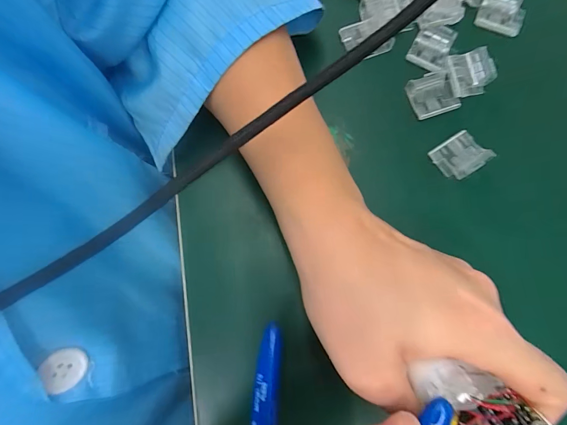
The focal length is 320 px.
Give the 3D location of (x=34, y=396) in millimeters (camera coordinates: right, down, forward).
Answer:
(-103, 76, 134)

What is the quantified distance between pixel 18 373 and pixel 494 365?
7.11 inches

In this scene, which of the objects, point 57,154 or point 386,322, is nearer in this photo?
point 386,322

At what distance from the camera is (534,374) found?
12.0cm

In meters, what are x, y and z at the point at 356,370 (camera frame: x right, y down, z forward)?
(0.028, 0.060, 0.123)

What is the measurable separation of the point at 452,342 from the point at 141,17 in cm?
19.7

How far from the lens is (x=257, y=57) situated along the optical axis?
158 mm

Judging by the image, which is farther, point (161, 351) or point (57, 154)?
point (161, 351)

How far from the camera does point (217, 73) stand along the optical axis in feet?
0.517

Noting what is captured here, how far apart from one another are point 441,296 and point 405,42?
179 mm

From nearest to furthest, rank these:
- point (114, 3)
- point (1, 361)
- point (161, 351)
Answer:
1. point (1, 361)
2. point (114, 3)
3. point (161, 351)

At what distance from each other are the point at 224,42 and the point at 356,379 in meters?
0.158

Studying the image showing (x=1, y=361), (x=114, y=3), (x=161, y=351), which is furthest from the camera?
(x=161, y=351)

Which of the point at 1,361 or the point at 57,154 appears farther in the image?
the point at 57,154

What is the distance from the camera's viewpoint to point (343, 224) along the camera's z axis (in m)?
0.142

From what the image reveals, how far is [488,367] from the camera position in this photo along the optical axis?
0.122 meters

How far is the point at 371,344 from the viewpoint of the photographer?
0.122 m

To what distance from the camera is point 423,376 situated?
0.419ft

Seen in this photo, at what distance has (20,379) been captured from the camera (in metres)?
0.126

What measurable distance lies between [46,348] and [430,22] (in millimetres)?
284

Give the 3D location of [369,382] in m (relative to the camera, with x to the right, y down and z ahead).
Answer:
(0.032, 0.064, 0.121)

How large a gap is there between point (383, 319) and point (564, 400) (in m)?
0.073

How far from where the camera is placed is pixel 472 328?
12.0cm
